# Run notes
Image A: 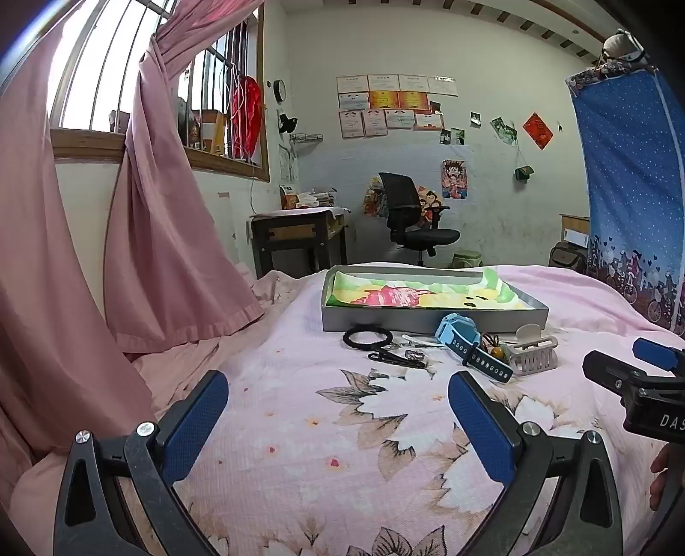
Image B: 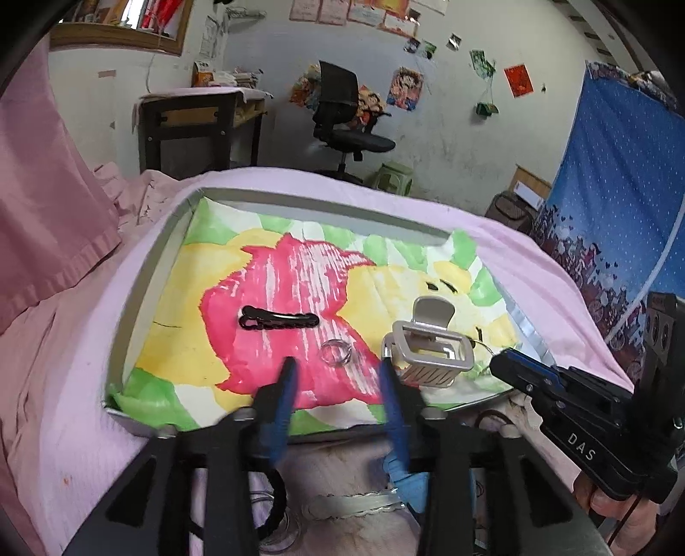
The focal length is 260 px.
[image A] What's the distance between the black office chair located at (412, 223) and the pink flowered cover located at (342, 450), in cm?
220 centimeters
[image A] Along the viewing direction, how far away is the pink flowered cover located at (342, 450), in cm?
16 centimeters
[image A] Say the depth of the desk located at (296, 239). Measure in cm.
125 centimeters
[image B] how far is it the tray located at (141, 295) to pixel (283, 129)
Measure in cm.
206 centimeters
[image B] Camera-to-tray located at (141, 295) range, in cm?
13 centimeters
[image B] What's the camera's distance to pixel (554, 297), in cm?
40 centimeters
